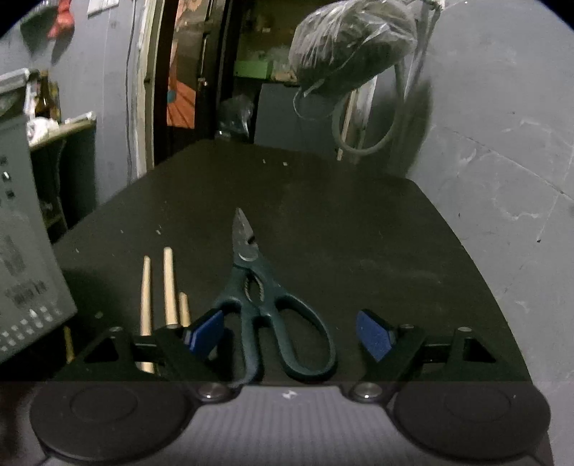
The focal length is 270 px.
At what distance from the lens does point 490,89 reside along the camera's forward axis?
0.25 m

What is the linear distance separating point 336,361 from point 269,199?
0.23 metres

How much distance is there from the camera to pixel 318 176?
1.421 feet

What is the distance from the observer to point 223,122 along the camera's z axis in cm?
154.8

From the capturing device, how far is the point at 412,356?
0.07 m

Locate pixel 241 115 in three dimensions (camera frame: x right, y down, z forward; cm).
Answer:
(-33.2, -88.9, 157.7)

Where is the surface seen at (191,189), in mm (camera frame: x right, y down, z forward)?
(-131, -80, 324)

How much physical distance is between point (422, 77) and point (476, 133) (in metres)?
0.31

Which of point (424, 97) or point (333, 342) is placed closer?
point (333, 342)

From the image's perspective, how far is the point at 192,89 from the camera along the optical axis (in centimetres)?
130.4

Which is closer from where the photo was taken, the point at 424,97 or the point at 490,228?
the point at 490,228

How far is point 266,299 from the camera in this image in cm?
18.3

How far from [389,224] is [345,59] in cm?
32.6

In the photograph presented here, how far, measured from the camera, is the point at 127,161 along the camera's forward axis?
808mm

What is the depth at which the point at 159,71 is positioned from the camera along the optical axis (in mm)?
692

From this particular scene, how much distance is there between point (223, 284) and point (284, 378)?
0.286 ft

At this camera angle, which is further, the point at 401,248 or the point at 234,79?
the point at 234,79

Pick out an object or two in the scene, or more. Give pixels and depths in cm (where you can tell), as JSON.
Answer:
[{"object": "basket", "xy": [22, 251]}, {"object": "black table", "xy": [341, 222], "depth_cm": 31.2}, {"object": "grey tiled wall", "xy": [502, 179], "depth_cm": 24.5}]
